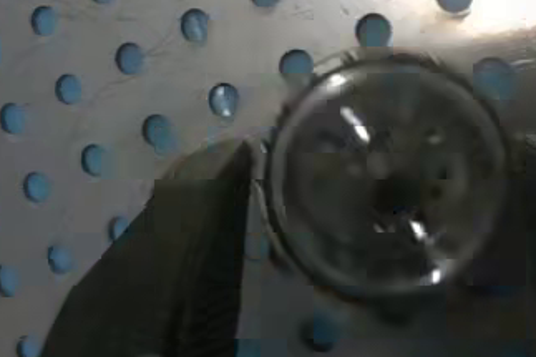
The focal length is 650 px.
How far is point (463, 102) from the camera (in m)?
0.106
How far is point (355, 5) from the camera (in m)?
0.118
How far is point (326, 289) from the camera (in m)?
0.107
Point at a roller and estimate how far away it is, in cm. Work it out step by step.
Pixel: (389, 175)
Endpoints: (325, 282), (443, 69)
Span in pixels = √((443 − 325)² + (282 − 69)²) = 244 px
Physical span ≈ 4.0 cm
Depth = focal length × physical span / span in pixels = 650 × 4.0 / 244 = 10.7 cm
